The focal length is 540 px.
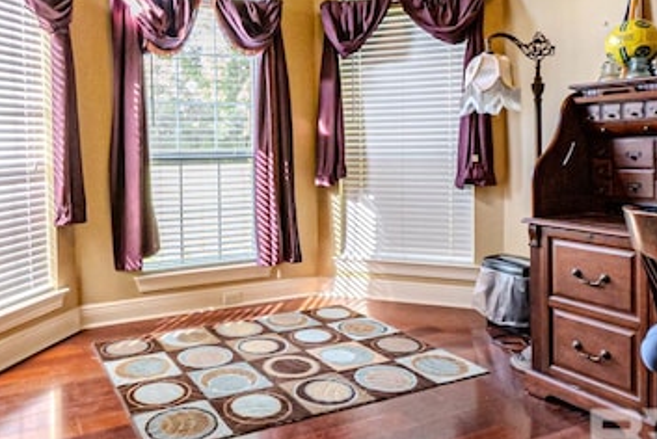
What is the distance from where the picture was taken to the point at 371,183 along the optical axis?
4.13m

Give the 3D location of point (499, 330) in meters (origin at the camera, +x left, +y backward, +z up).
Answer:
(-1.00, -3.61, -0.65)

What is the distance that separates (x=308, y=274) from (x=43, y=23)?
2.55m

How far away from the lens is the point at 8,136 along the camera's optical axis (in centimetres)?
264

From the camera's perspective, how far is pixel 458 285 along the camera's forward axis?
4.06m

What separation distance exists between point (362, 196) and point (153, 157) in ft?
5.21

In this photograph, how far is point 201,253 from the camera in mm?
3754

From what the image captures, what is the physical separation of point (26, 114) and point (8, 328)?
3.88ft

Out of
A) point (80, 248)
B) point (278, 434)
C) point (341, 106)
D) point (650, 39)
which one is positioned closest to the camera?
point (278, 434)

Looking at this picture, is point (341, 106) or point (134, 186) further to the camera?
point (341, 106)

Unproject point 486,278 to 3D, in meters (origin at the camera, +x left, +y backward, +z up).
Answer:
(-0.93, -3.60, -0.34)

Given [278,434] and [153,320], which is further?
[153,320]

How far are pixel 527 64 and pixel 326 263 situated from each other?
1951 millimetres

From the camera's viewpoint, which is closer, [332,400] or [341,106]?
[332,400]

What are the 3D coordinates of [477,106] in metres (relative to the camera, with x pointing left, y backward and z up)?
(-0.89, -3.49, 0.71)

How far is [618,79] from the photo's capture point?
103 inches

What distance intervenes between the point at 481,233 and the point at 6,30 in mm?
3286

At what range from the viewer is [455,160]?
13.0ft

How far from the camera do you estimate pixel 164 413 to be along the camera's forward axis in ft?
7.71

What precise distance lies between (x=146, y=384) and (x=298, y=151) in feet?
6.77

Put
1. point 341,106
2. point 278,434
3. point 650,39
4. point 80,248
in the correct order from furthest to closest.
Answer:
1. point 341,106
2. point 80,248
3. point 650,39
4. point 278,434

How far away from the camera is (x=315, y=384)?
2711 millimetres

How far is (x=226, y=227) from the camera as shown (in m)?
3.83
